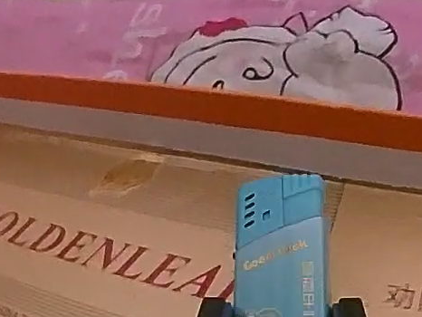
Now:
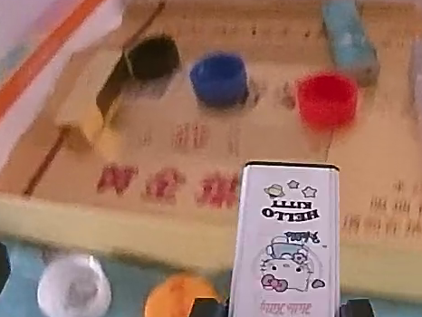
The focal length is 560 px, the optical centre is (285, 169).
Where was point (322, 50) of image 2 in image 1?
out of view
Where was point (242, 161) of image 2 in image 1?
out of view
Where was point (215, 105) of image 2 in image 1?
out of view
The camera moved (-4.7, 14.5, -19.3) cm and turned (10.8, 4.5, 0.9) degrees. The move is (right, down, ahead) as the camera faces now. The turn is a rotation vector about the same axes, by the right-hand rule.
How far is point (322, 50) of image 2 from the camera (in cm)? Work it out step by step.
Same point in image 1: out of view, so can't triangulate
Depth ≈ 32.7 cm
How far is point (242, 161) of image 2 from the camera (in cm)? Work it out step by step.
Same point in image 1: out of view, so can't triangulate
Depth ≈ 26.5 cm
